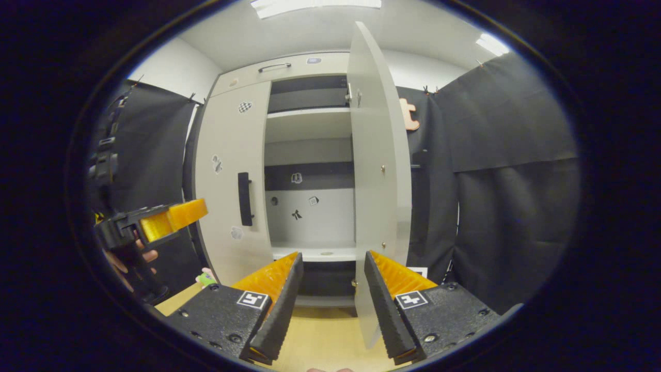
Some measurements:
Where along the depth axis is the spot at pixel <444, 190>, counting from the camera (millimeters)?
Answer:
883 mm
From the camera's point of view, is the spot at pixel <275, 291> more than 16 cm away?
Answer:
No
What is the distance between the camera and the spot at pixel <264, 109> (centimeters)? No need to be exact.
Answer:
38 cm
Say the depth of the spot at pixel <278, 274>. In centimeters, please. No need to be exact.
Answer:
10 cm
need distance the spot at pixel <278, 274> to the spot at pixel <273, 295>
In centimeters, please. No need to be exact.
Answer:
3 cm
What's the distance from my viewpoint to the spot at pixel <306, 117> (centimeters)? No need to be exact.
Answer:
42 cm
